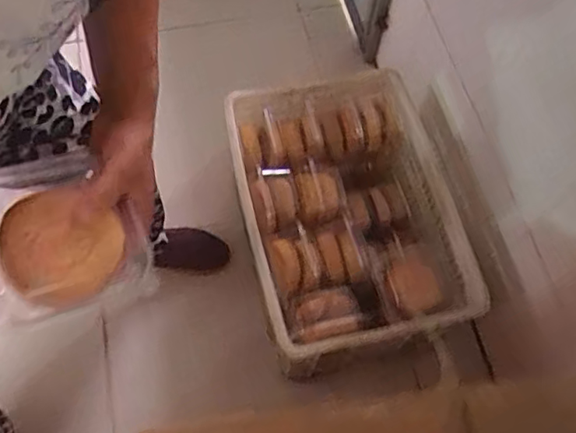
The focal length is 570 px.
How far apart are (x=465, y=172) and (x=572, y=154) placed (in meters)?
0.320

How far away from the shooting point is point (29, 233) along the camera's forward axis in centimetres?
46.4

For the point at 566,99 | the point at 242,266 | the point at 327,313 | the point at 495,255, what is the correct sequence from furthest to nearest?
1. the point at 242,266
2. the point at 495,255
3. the point at 327,313
4. the point at 566,99

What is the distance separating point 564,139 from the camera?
834mm

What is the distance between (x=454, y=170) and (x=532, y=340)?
373 mm

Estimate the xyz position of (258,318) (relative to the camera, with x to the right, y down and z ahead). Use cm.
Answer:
(-5.9, 20.5, 114.6)

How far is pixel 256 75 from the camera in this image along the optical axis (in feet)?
5.524

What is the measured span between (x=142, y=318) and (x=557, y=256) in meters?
0.796

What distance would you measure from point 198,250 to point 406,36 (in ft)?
2.201

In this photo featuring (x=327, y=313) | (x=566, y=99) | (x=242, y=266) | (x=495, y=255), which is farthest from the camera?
(x=242, y=266)

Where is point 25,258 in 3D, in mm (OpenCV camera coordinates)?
(-212, 34, 460)

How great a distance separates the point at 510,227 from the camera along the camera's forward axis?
39.47 inches

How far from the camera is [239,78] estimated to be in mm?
1711

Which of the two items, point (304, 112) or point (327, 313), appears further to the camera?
point (304, 112)

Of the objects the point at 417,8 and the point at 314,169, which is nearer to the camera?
the point at 314,169

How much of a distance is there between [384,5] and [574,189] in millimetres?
758

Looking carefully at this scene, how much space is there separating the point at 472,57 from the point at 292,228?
0.451 metres

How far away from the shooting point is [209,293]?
120.0 cm

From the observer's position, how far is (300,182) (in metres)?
1.076

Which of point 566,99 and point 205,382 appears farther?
point 205,382

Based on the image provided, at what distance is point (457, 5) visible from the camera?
1.054 metres

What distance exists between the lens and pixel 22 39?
1.105 ft

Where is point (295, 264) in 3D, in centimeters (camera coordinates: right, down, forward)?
(1.3, 8.5, 100.5)
